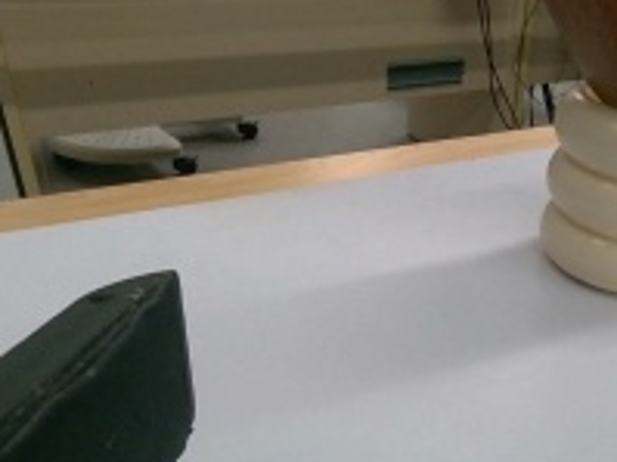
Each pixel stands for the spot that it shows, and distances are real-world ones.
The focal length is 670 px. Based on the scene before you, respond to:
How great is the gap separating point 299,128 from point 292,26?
884 mm

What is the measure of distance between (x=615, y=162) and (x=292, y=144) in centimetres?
196.9

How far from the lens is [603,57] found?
0.29 metres

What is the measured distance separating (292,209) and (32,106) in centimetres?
112.3

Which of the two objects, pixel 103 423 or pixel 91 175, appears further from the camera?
pixel 91 175

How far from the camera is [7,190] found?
1.44 metres

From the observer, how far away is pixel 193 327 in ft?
1.09

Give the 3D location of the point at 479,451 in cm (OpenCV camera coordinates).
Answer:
(6.6, 8.5, 25.0)

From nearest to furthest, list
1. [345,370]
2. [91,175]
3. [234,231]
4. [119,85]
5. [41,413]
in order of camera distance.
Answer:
1. [41,413]
2. [345,370]
3. [234,231]
4. [119,85]
5. [91,175]

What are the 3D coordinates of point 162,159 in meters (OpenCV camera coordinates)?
(-0.401, -0.201, 2.023)

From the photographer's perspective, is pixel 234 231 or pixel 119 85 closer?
pixel 234 231

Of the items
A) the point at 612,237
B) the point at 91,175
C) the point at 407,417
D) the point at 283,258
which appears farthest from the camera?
the point at 91,175

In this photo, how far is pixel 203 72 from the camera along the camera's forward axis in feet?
4.90

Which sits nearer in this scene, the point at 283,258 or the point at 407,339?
the point at 407,339

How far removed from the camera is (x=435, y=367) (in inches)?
11.67

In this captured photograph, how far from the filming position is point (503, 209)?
441 mm

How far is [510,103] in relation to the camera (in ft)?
5.81

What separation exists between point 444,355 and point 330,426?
6.8 cm

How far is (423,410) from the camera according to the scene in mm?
272

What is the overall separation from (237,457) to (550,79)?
5.722ft

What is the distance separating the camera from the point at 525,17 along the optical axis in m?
1.67

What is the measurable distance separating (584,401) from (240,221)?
0.24 metres

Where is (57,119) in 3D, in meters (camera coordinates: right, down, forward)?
(-0.487, -0.220, 1.448)
